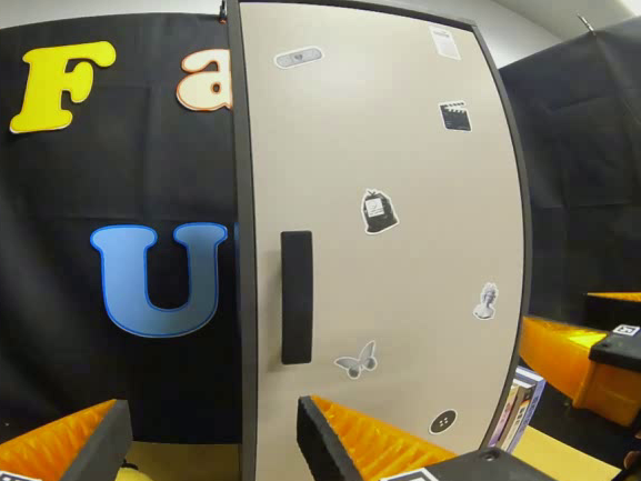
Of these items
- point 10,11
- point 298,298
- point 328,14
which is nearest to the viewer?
point 298,298

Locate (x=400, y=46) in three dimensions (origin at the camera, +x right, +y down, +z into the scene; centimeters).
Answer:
(13.0, -28.7, 40.7)

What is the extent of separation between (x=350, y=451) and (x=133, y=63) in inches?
39.66

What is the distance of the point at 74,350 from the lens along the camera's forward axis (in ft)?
2.159

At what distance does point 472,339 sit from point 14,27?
141.1cm

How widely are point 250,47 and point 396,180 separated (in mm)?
247

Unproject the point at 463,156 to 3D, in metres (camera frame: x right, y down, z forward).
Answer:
(0.189, -0.116, 0.418)

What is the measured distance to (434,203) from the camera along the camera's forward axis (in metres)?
0.405

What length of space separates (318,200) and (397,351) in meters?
0.215

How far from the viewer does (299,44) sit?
0.379m

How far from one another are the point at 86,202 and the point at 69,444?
778mm

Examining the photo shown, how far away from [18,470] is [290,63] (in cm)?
45.5

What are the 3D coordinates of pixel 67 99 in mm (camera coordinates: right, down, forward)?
(-614, -424, 668)

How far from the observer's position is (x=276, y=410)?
36.5cm

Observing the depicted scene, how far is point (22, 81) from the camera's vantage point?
0.617m

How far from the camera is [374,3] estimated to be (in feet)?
1.310

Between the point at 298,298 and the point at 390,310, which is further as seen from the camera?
the point at 390,310

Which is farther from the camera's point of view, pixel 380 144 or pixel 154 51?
pixel 154 51

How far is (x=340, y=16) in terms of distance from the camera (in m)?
0.393

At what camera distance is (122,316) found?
0.703 metres

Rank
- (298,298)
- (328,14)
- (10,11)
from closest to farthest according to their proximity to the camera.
(298,298) < (328,14) < (10,11)

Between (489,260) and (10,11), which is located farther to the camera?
(10,11)

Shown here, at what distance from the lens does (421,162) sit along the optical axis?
403 millimetres
